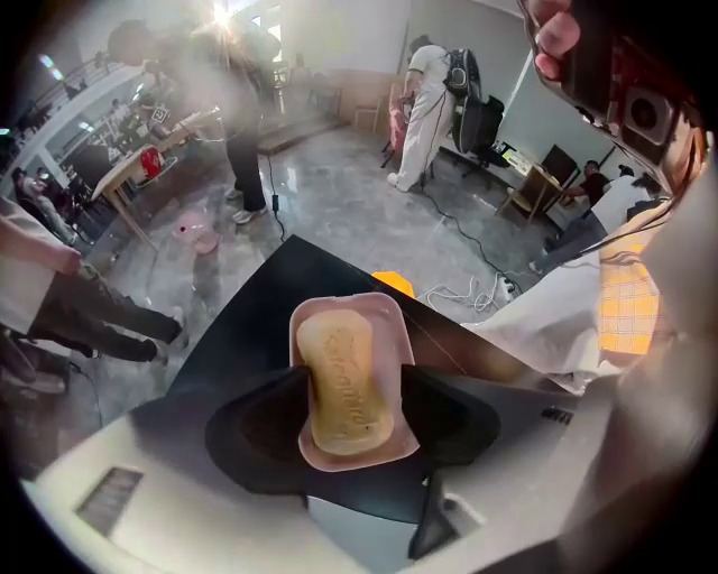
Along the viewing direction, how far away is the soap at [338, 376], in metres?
0.083 m

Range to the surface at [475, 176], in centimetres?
212.7 cm

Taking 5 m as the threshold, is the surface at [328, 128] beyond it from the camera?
no

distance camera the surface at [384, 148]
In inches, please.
82.8 in

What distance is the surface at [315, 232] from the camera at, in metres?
1.192 m

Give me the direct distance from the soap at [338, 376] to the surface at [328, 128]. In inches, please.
144.1 in

